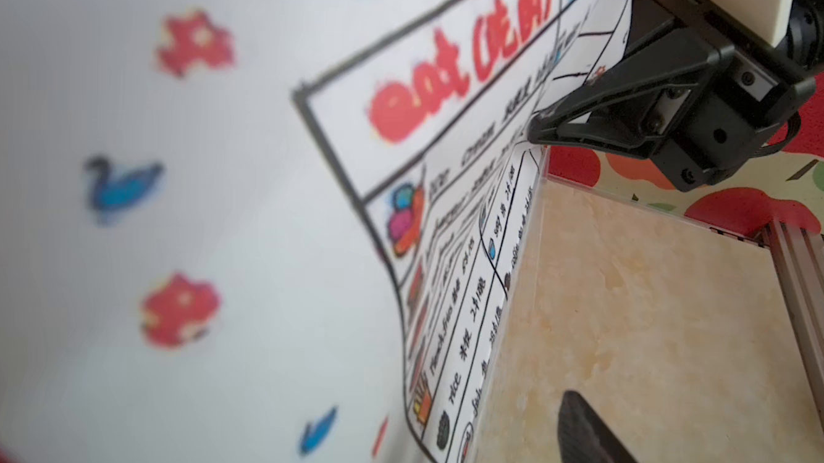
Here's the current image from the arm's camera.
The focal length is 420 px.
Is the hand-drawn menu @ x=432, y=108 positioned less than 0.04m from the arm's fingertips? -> no
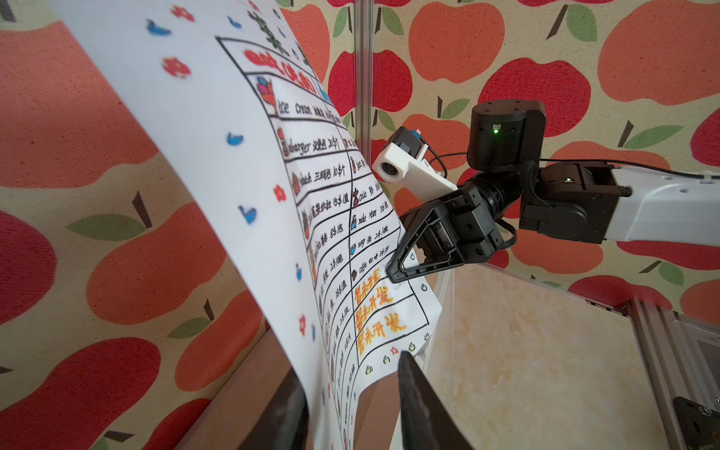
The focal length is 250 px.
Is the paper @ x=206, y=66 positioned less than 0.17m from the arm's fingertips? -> yes
